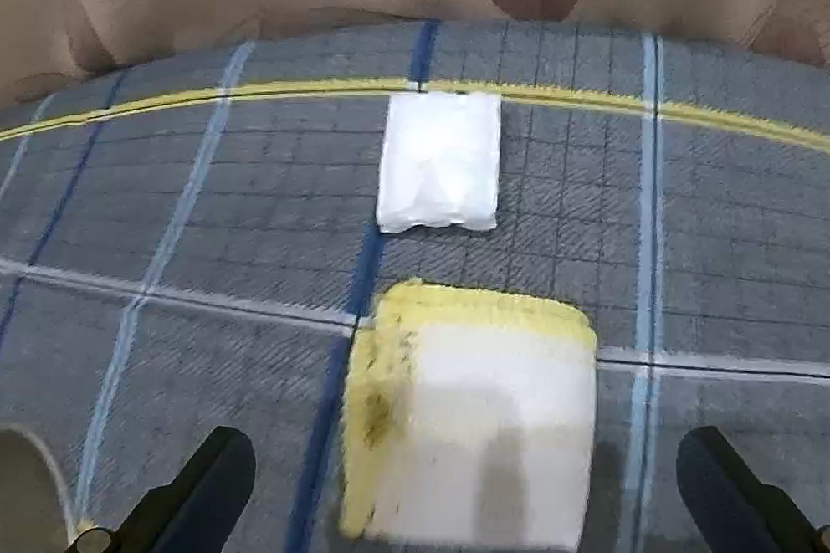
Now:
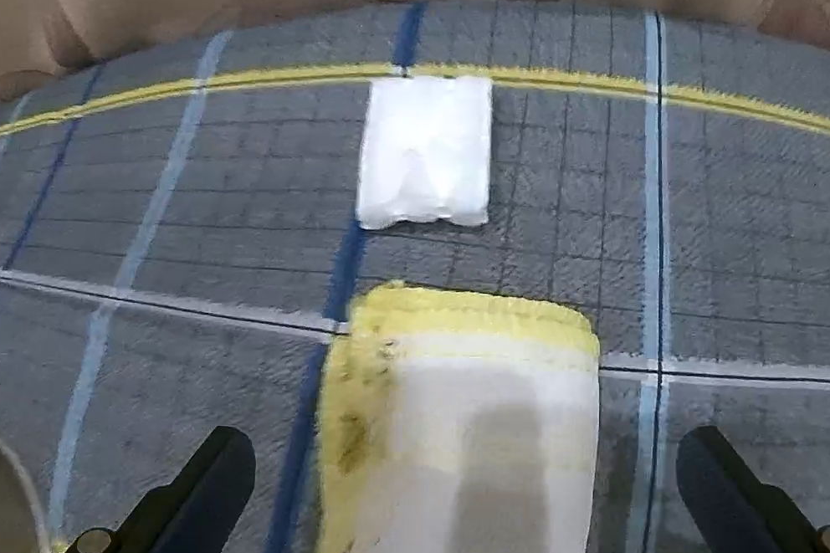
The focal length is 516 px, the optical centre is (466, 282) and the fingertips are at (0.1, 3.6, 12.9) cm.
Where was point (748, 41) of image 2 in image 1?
[739, 60]
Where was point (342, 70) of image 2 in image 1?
[361, 84]
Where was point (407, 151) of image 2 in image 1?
[423, 162]
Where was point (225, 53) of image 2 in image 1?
[249, 64]
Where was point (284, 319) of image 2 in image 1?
[308, 313]
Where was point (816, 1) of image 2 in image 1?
[806, 20]
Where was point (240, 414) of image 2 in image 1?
[267, 400]
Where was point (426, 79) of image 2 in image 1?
[440, 95]
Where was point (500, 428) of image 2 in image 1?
[508, 412]
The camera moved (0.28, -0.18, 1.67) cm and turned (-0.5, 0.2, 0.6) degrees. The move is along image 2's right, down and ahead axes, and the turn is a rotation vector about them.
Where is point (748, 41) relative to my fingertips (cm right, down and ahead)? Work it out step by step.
In image 1: (739, 60)
Lens distortion: too large to triangulate
Depth ~ 18.8 cm
Right of the camera ~ 12.7 cm
Down from the camera ~ -10.8 cm
Offset = (right, down, depth) - fingertips = (12.7, -10.8, 18.8) - (0.1, 3.6, 12.9) = (12.6, -14.4, 5.9) cm
Would the fingertips close on that exact spot? no
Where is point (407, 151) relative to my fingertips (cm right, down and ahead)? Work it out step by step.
In image 1: (423, 162)
Lens distortion: small
Corrected for the turn = (423, 162) rotated by (0.5, -0.2, -0.6) degrees = (420, 158)
Disparity in x = 420 - 407 = 13 px
Pixels from centre = 420 - 466 = -46 px
Depth = (focal length * move right - pixels from centre * move ahead) / disparity = (516 * 0.28 - (-46) * 1.67) / 13 = (144.48 - (-76.82)) / 13 = 221.3 / 13 = 17.0 cm
Right of the camera = (x - centre x) * depth / focal length = (407 - 466) * 17.0 / 516 = -1.9 cm
Down from the camera = (y - centre y) * depth / focal length = (151 - 282) * 17.0 / 516 = -4.3 cm
Offset = (right, down, depth) - fingertips = (-1.9, -4.3, 17.0) - (0.1, 3.6, 12.9) = (-2.0, -7.9, 4.1) cm
Would the fingertips close on that exact spot? no
